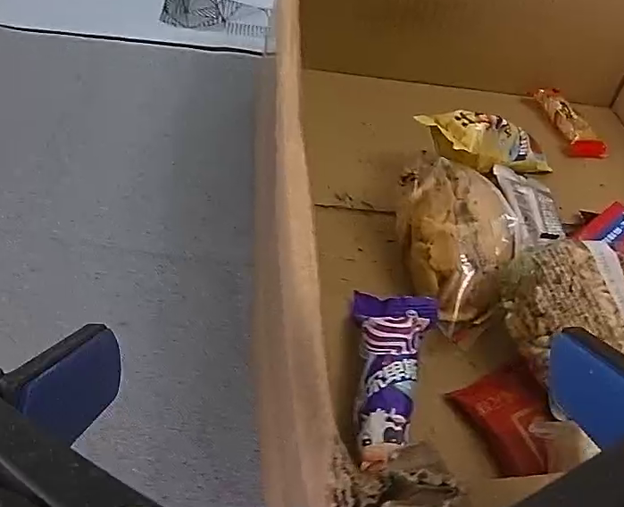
I need to know which is nearer the camera, the spot at pixel [608, 110] or the purple bar at [390, 379].
Options: the purple bar at [390, 379] | the spot at pixel [608, 110]
the purple bar at [390, 379]
which one is more distant the spot at pixel [611, 63] or the spot at pixel [340, 355]
Options: the spot at pixel [340, 355] | the spot at pixel [611, 63]
the spot at pixel [611, 63]
Would you say the spot at pixel [348, 301] lies more than 6 inches from where the camera is?
Options: Yes | No
Yes
Find the depth of the spot at pixel [39, 348].
Options: 11.7 inches | 6.6 inches
11.7 inches
How far from the camera would you say the spot at pixel [132, 478] is?
Options: 10.3 inches | 4.9 inches
10.3 inches
Quick one: depth of the spot at pixel [470, 172]?
Options: 27.6 inches | 18.9 inches | 13.0 inches
13.0 inches
